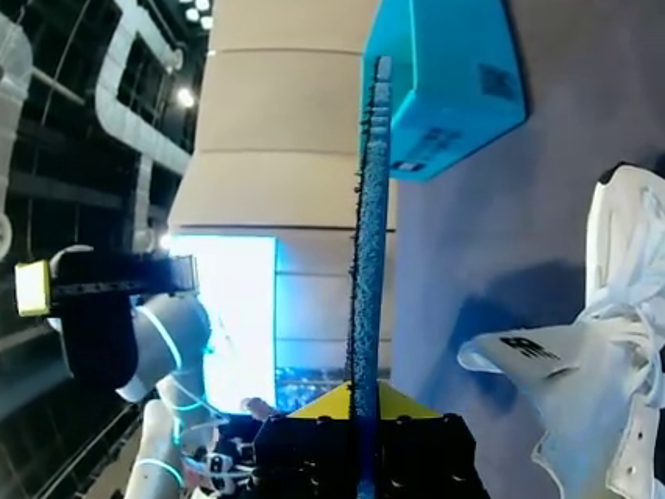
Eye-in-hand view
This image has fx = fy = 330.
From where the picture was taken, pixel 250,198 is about 1.97 m away.
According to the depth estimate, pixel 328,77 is 2.16 m from the camera.
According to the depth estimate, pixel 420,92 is 0.30 m from the camera.
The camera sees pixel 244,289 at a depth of 1.80 m.
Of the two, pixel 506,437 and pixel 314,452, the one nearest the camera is pixel 314,452.
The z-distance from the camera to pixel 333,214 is 1.95 m.
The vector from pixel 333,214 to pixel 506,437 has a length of 1.70 m.
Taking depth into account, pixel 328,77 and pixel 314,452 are 2.47 m apart.
